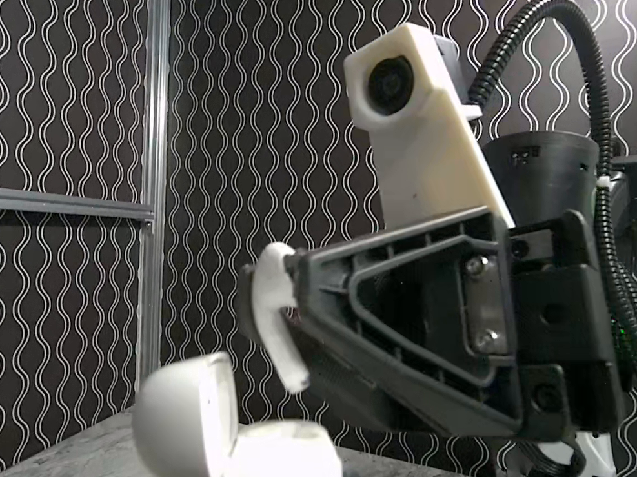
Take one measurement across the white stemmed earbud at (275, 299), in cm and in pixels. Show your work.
Actual span: about 3.7 cm
Opposite edges: (269, 244), (285, 389)
Span in pixels = sqrt((285 - 269)^2 + (389 - 244)^2) = 146 px
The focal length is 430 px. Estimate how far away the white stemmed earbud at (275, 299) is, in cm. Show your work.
Distance from the camera = focal length * actual span / span in pixels = 430 * 3.7 / 146 = 10.9 cm
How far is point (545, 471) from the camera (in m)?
0.415
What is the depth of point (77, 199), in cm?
79.6
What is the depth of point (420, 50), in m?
0.157
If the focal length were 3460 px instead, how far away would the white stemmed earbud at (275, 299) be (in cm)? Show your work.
Distance from the camera = focal length * actual span / span in pixels = 3460 * 3.7 / 146 = 87.7 cm
